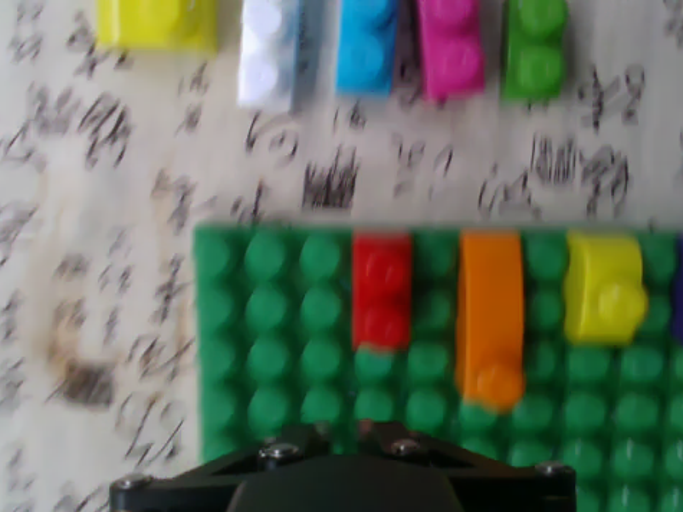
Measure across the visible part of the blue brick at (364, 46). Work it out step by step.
Actual size ≈ 3.0 cm
Edge pixels: (338, 45), (394, 48)
Size in pixels = √((394 - 338)² + (48 - 45)²) = 56 px
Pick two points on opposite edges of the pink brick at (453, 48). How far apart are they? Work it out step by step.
Actual size ≈ 3.2 cm
Edge pixels: (422, 51), (481, 47)
Size in pixels = √((481 - 422)² + (51 - 47)²) = 59 px
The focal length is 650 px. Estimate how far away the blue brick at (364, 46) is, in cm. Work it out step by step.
Depth = focal length · actual size / size in pixels = 650 · 3.0 / 56 = 34.8 cm
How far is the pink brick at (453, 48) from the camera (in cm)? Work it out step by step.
Depth = focal length · actual size / size in pixels = 650 · 3.2 / 59 = 35.3 cm
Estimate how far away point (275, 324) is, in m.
0.38
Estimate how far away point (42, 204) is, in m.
0.40
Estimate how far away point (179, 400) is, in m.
0.42
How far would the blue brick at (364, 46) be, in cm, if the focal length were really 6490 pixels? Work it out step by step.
Depth = focal length · actual size / size in pixels = 6490 · 3.0 / 56 = 347.7 cm
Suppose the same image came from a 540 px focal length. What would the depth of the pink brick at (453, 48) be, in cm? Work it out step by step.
Depth = focal length · actual size / size in pixels = 540 · 3.2 / 59 = 29.3 cm
